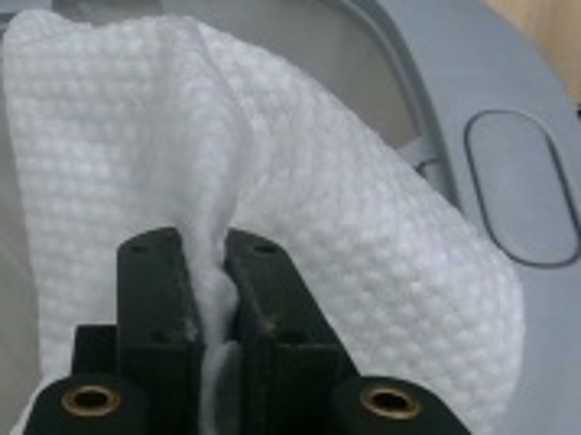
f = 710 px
Which is the more faraway one, the white textured liner seen at 352,225 or pixel 134,274?
white textured liner seen at 352,225
Which is farther away in this picture, pixel 520,60 or pixel 387,345?
pixel 520,60
How far into the scene is pixel 251,394, counting from the camera? Answer in mm. Digits only.
85
How far is the white textured liner seen at 352,225 from pixel 387,345? Answer in mm. Digits only.
23
Camera distance of pixel 53,417? Answer in mm. Digits only.
65
